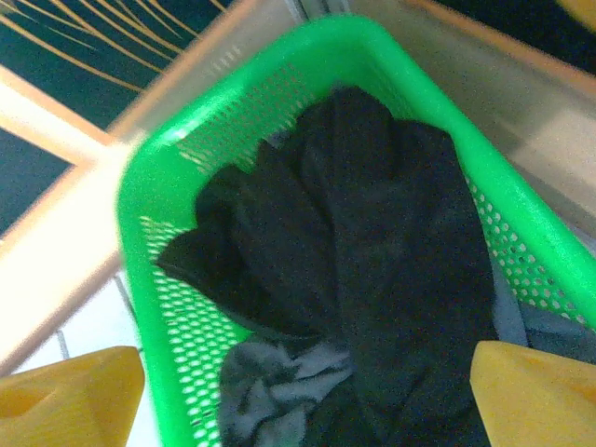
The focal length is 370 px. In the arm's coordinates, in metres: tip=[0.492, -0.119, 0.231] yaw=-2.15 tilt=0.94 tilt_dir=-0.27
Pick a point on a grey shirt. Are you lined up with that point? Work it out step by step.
Grey shirt: at (270, 386)
Going straight down, the gripper lands at: (397, 374)
Gap right in the picture ~ -0.100 m
Gap up in the picture ~ -0.004 m
Picture right, in the arm's axes = (cos(yaw), sin(yaw)) = (cos(-2.15), sin(-2.15)) = (-0.547, -0.837)
Picture up, in the arm's axes = (-sin(yaw), cos(yaw)) = (0.837, -0.547)
Move = gap right * picture right + gap up * picture up = -0.100 * (-0.547, -0.837) + (-0.004) * (0.837, -0.547) = (0.051, 0.086) m
Target = tip + move = (0.492, -0.119) + (0.051, 0.086) = (0.543, -0.033) m
Length of the move = sqrt(0.051**2 + 0.086**2) = 0.100 m
Lined up (within 0.02 m)? 0.100 >= 0.02, so no
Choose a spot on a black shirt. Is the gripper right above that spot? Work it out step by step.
Black shirt: at (372, 250)
Going straight down, the gripper lands at: (397, 374)
Gap right in the picture ~ -0.002 m
Gap up in the picture ~ 0.068 m
Picture right, in the arm's axes = (cos(yaw), sin(yaw)) = (cos(-2.15), sin(-2.15)) = (-0.547, -0.837)
Picture up, in the arm's axes = (-sin(yaw), cos(yaw)) = (0.837, -0.547)
Move = gap right * picture right + gap up * picture up = -0.002 * (-0.547, -0.837) + 0.068 * (0.837, -0.547) = (0.058, -0.036) m
Target = tip + move = (0.492, -0.119) + (0.058, -0.036) = (0.550, -0.155) m
Length of the move = sqrt(0.058**2 + (-0.036)**2) = 0.068 m
Lined up (within 0.02 m)? 0.068 >= 0.02, so no
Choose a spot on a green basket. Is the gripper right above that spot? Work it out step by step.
Green basket: at (154, 223)
Going straight down, the gripper lands at: (397, 374)
Gap right in the picture ~ -0.196 m
Gap up in the picture ~ 0.128 m
Picture right, in the arm's axes = (cos(yaw), sin(yaw)) = (cos(-2.15), sin(-2.15)) = (-0.547, -0.837)
Picture up, in the arm's axes = (-sin(yaw), cos(yaw)) = (0.837, -0.547)
Move = gap right * picture right + gap up * picture up = -0.196 * (-0.547, -0.837) + 0.128 * (0.837, -0.547) = (0.214, 0.094) m
Target = tip + move = (0.492, -0.119) + (0.214, 0.094) = (0.706, -0.025) m
Length of the move = sqrt(0.214**2 + 0.094**2) = 0.234 m
Lined up (within 0.02 m)? 0.234 >= 0.02, so no
